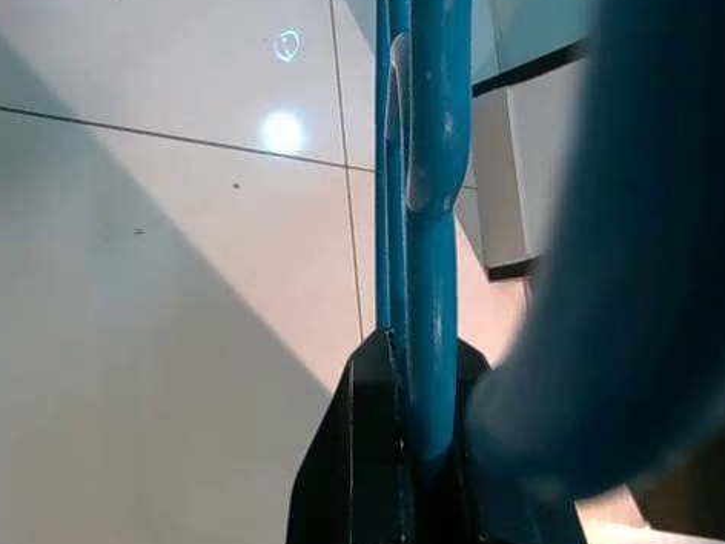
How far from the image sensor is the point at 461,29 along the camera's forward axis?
0.065 m

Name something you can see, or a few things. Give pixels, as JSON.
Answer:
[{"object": "hanger", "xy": [420, 134]}]

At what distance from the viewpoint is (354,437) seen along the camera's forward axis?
0.241 feet

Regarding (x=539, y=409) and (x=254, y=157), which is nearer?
(x=539, y=409)

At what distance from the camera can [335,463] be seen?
0.071 meters

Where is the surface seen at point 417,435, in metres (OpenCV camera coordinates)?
(0.007, 0.019, 0.074)

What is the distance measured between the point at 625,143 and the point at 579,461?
3.5 centimetres

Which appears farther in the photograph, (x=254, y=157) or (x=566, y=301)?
(x=254, y=157)

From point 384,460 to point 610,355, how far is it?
2.7cm

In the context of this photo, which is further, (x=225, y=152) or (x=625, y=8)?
(x=225, y=152)

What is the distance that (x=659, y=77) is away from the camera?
6.0 cm

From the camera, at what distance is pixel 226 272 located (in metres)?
0.802

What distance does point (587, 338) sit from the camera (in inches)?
2.72

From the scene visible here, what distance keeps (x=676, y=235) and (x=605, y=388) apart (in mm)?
18

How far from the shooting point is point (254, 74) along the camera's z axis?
856mm

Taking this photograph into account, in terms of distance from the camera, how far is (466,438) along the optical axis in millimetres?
75

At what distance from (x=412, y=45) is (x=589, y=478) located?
51 mm

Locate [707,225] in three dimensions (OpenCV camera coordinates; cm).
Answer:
(3.3, -0.5, 6.1)
